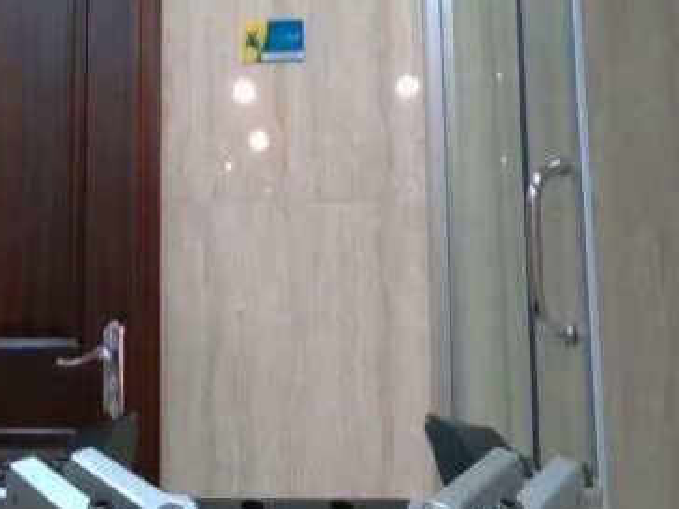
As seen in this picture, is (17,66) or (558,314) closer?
(558,314)

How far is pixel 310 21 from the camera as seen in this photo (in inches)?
46.96

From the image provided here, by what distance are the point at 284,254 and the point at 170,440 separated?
0.341 meters

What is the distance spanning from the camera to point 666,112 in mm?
1211

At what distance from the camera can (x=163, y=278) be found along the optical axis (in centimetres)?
113.3

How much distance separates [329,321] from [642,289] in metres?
0.568

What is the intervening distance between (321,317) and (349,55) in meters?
0.389

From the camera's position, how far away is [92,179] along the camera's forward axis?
4.020 feet

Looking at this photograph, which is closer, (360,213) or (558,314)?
(558,314)

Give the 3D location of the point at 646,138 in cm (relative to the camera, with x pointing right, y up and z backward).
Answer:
(56.0, 16.2, -120.4)

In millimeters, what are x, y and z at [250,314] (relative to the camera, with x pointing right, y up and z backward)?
(-170, -84, -1145)

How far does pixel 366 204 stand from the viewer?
117.9 centimetres

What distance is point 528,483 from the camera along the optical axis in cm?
16.6

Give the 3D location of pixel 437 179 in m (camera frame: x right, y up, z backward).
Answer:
(0.178, 0.106, -1.166)

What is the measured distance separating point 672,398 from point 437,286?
0.440 m

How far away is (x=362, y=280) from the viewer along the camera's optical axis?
1169 mm

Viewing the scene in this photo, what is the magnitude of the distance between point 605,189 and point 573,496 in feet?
3.562

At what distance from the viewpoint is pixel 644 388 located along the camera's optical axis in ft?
3.858

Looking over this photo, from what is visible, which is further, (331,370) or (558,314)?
(331,370)

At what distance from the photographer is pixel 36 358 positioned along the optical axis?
1190 millimetres

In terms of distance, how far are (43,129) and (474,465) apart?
1.274m
